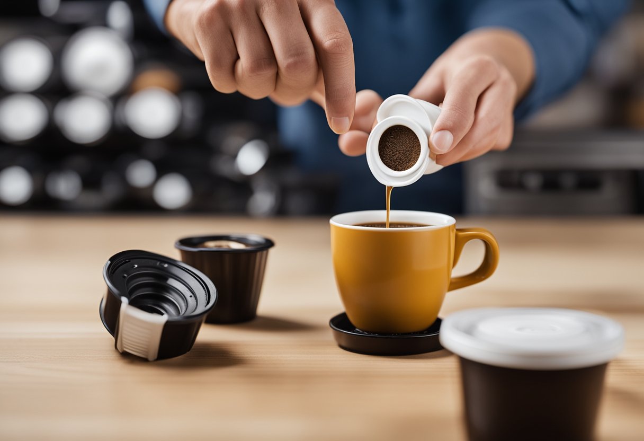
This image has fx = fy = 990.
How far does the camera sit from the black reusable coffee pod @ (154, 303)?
about 55.0 centimeters
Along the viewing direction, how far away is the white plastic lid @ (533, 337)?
about 43.7 centimeters
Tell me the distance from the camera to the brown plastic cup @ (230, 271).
about 59.7 centimeters
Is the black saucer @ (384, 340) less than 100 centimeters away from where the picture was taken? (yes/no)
yes
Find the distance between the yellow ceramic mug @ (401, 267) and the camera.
about 54.5 centimeters
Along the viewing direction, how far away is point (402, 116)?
about 58.2 centimeters
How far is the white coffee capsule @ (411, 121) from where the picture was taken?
about 57.1 centimeters
